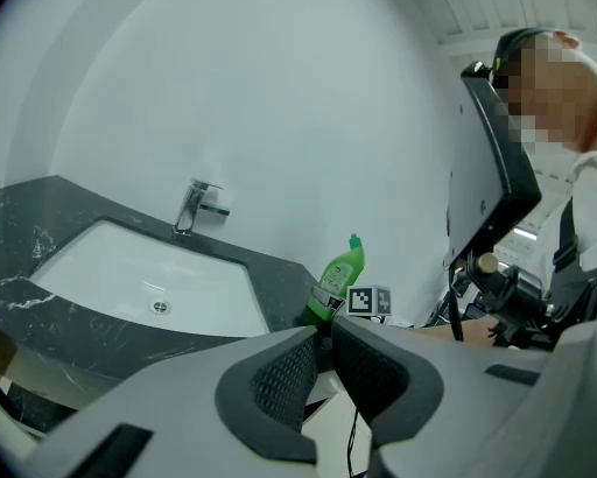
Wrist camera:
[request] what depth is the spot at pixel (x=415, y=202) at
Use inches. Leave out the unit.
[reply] 42
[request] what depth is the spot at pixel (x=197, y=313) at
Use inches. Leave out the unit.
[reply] 12
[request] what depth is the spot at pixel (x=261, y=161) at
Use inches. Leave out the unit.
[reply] 23
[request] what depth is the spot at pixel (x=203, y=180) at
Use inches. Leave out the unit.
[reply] 21
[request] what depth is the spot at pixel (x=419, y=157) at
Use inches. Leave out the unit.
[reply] 36
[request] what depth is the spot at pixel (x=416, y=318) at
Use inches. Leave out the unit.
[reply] 87
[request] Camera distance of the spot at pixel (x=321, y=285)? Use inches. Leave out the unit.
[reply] 18
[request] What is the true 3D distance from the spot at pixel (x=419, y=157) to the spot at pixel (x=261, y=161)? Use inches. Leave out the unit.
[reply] 40
